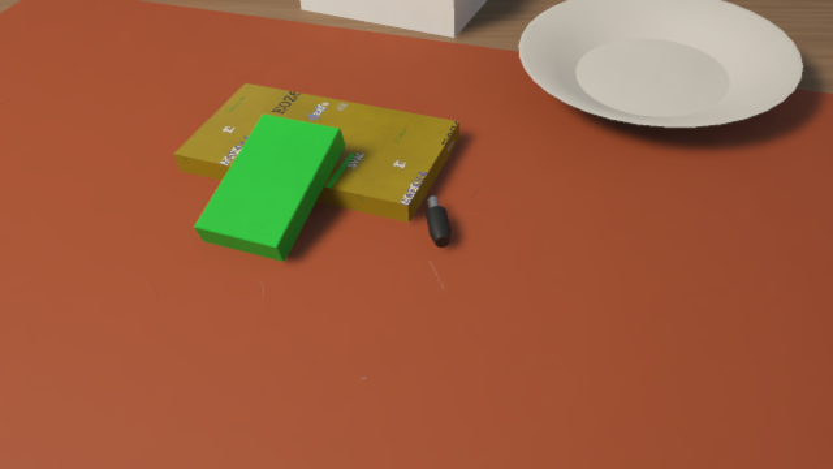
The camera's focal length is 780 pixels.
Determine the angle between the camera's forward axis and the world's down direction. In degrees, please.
48
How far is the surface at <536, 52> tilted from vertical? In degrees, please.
61
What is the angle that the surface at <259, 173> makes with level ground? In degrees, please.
14
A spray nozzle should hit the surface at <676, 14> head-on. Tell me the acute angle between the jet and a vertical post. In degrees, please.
29
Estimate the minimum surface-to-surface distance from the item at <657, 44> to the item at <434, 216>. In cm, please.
9
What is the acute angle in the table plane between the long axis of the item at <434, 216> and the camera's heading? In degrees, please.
4
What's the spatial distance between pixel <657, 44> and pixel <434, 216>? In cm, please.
21
